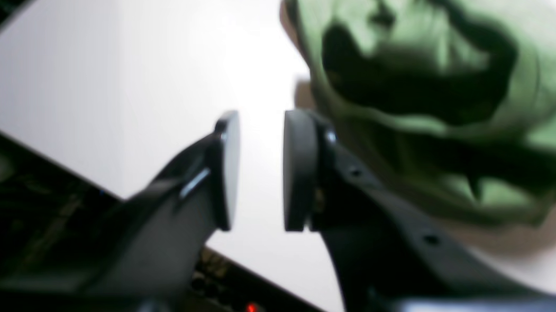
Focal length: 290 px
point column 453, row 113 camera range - 7.0 in
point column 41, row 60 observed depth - 9.0 in
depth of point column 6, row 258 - 29.1 in
